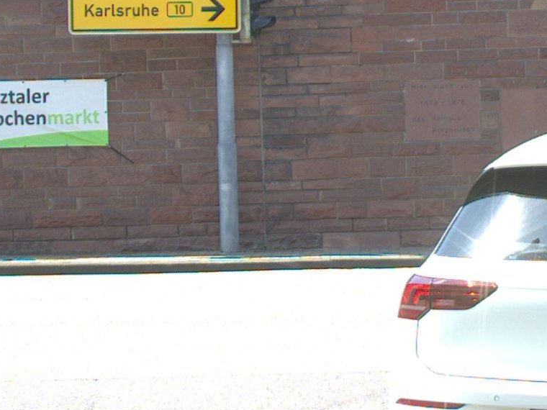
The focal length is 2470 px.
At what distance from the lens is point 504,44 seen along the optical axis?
29.5m

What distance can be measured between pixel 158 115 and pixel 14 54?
187 centimetres

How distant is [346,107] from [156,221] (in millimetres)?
2648

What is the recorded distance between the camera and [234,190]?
2944 centimetres

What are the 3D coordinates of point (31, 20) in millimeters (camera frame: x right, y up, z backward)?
(-2862, 2172, -29165)

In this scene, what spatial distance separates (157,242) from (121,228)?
1.54ft

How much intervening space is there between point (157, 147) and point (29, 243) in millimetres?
1924

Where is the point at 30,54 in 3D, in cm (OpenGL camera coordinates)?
(-290, 179, -2939)

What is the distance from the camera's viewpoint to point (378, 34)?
2946cm

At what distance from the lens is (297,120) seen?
29317mm

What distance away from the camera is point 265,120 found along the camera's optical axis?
29.4 meters

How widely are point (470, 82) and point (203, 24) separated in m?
3.31

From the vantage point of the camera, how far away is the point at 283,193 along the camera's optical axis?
2947cm

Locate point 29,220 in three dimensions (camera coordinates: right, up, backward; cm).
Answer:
(-290, -18, -2938)

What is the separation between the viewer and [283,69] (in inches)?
1152

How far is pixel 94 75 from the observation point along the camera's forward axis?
29356 mm

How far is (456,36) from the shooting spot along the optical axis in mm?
29492

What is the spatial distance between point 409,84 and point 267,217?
2323 millimetres
